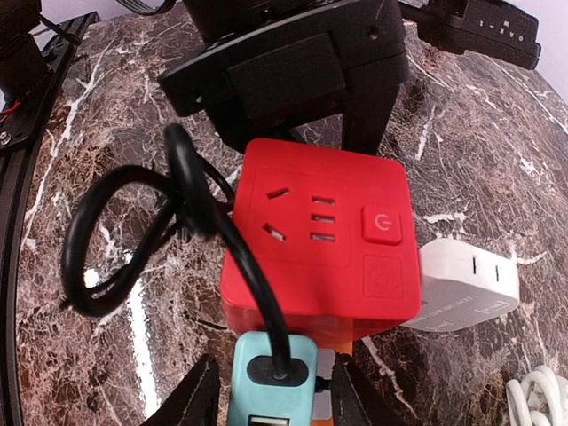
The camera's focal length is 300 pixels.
**Question:** To find the white adapter in a copy of this photo flipped top-to-bottom, should you look on the right or left? Format: JSON
**Answer:** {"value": "right"}

**Question:** If the photo is rotated 90 degrees clockwise, which ends up farther right: the teal plug or the red cube socket? Format: JSON
**Answer:** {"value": "the red cube socket"}

**Question:** If a spotlight sweeping sideways lit the white adapter first and then the teal plug, which way was it moving, right or left? Format: JSON
**Answer:** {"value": "left"}

